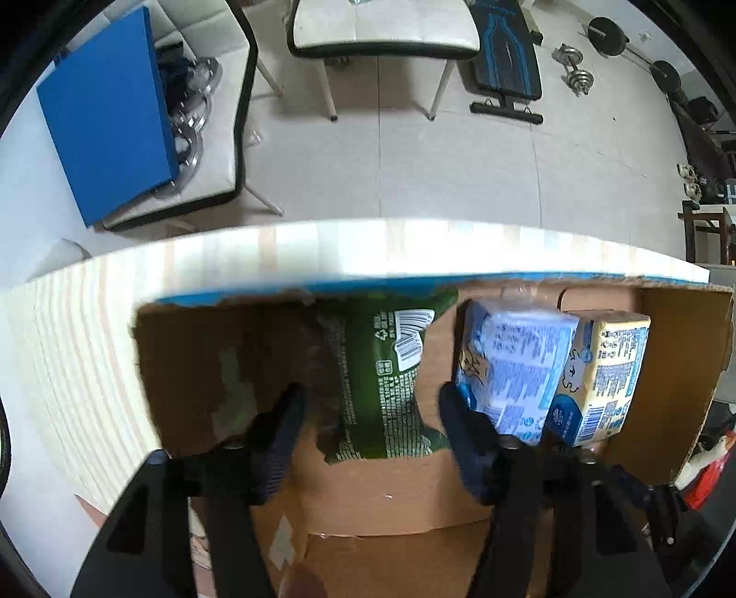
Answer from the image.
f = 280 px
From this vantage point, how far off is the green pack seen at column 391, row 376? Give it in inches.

4.4 in

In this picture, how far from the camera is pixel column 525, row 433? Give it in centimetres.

14.3 cm

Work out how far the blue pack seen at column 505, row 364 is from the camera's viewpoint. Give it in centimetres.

13.3 cm

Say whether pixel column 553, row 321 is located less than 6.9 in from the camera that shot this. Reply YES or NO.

YES

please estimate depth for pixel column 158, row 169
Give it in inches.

14.2 in

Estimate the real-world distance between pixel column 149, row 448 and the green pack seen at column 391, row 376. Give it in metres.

0.265 m

